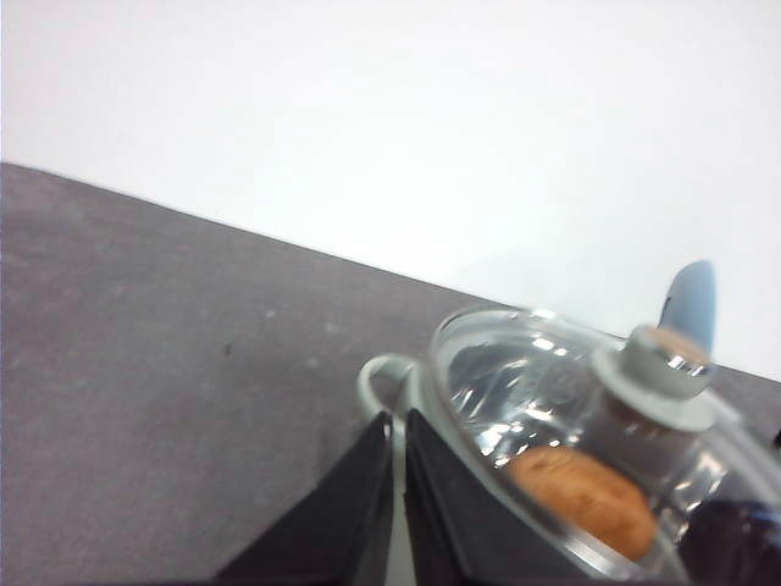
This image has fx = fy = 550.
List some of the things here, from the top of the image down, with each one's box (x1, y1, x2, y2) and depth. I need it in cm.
- blue plastic object: [659, 260, 716, 353]; 51.0 cm
- pot with glass lid: [358, 306, 781, 586]; 35.3 cm
- orange bread: [505, 447, 657, 560]; 33.1 cm

